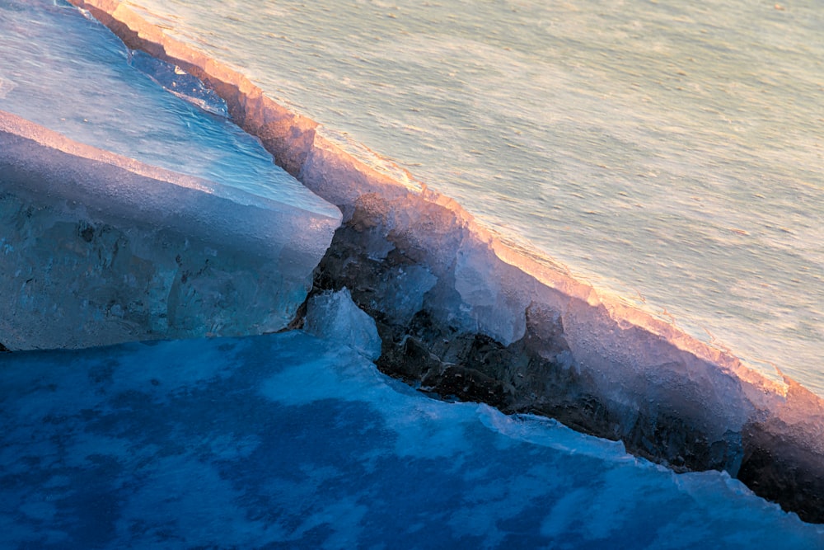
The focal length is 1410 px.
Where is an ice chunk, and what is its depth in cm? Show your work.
Position in the image: (179, 82)
Endpoints: (128, 53), (228, 112)
Apparent size = sqrt((228 - 128)^2 + (112 - 53)^2) = 116 px
Physical size ≈ 38.0 cm
Depth = focal length * physical size / apparent size = 1410 * 38.0 / 116 = 461.9 cm
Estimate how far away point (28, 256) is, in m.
4.00
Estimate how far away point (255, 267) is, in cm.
408.9
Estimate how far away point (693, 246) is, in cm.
423.1
